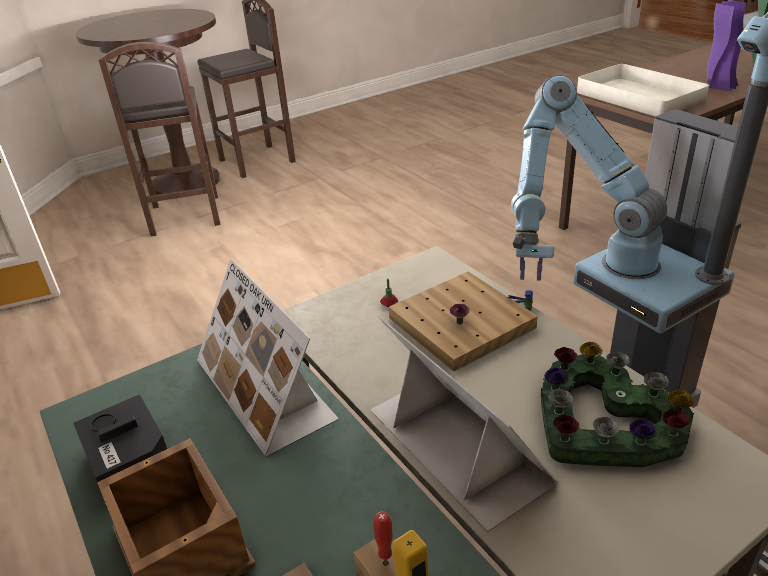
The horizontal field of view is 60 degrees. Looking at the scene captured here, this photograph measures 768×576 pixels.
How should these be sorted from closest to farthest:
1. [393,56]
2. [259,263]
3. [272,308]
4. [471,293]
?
[272,308] → [471,293] → [259,263] → [393,56]

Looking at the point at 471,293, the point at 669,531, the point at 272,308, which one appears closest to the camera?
the point at 669,531

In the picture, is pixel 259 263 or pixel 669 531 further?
pixel 259 263

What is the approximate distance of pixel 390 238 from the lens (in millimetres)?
3872

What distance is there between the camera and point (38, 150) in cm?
450.9

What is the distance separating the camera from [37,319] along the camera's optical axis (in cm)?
340.6

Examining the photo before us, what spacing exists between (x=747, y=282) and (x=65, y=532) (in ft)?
10.487

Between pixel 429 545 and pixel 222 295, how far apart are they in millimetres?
818

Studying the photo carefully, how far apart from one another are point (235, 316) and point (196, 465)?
452 millimetres

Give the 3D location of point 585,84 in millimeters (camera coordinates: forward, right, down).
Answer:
(3304, 1003, -1013)

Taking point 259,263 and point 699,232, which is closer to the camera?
point 699,232

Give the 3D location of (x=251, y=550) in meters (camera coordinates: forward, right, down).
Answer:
(1.292, -0.258, 0.511)

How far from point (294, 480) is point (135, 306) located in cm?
232.3

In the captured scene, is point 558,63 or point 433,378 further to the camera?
point 558,63

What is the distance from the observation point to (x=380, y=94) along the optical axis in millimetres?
6070

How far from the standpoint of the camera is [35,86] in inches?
175.12

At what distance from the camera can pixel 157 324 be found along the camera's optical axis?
3.305 m

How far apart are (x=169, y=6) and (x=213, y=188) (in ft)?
4.815

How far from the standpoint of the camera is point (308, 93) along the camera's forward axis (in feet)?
18.710

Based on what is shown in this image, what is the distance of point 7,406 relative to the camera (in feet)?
9.417

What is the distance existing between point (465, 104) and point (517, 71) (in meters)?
1.035

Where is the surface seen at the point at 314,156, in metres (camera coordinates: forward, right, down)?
(4.960, -0.519, -0.983)

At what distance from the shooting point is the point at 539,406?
5.135 ft
